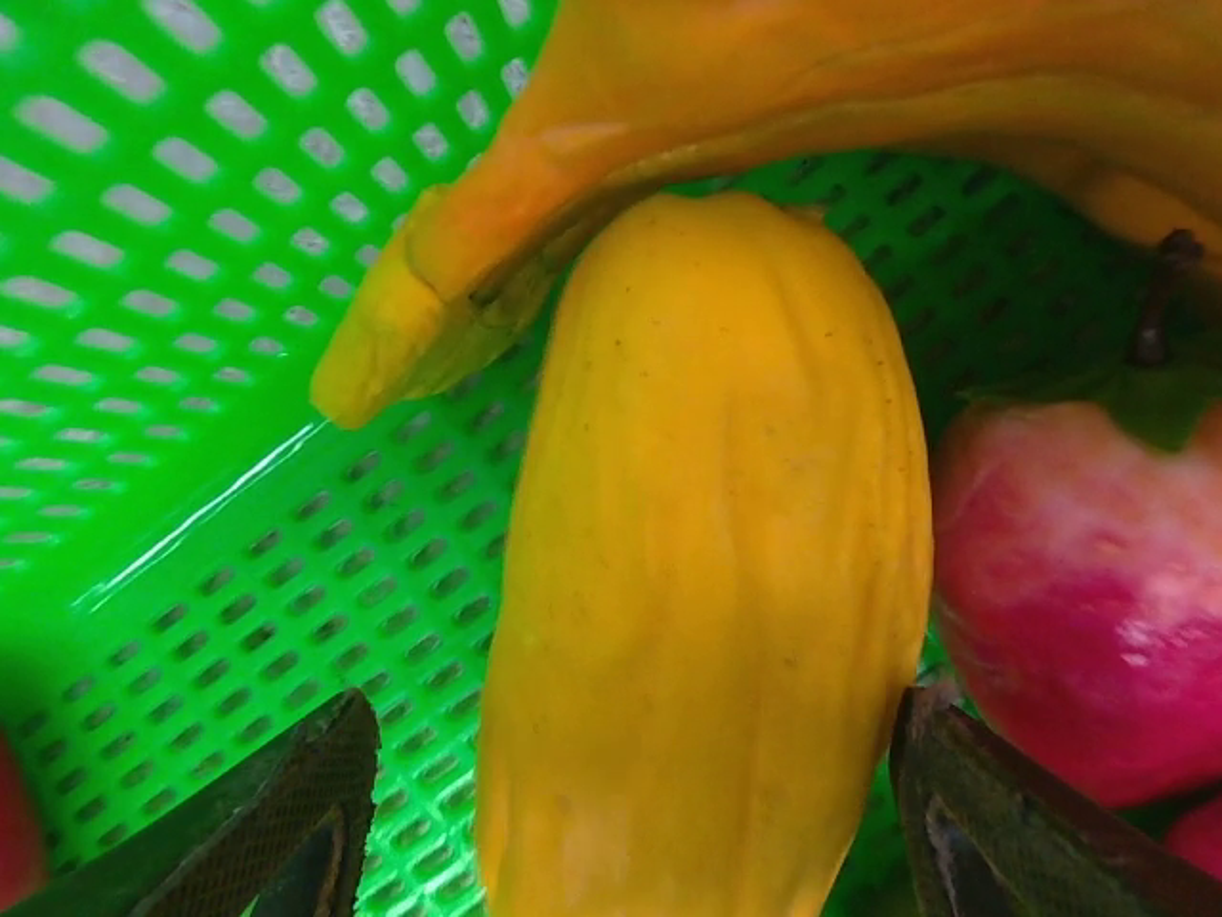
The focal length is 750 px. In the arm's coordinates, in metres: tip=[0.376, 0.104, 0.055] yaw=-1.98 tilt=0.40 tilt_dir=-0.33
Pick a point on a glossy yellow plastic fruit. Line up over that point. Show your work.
Glossy yellow plastic fruit: at (718, 549)
Spot straight below the gripper: (634, 732)
Error right in the image ≈ 0.009 m
Error up in the image ≈ 0.026 m
Image right, in the arm's axes = (cos(yaw), sin(yaw)) = (cos(-1.98), sin(-1.98)) = (-0.398, -0.917)
Image up, in the arm's axes = (-sin(yaw), cos(yaw)) = (0.917, -0.398)
Move = error right × image right + error up × image up = 0.009 × (-0.398, -0.917) + 0.026 × (0.917, -0.398) = (0.020, -0.019) m
New position = tip + move = (0.376, 0.104) + (0.020, -0.019) = (0.396, 0.085) m
Length of the move = √(0.020² + (-0.019)²) = 0.028 m
Lined up to begin with (within 0.02 m)? 0.028 ≥ 0.02, so no
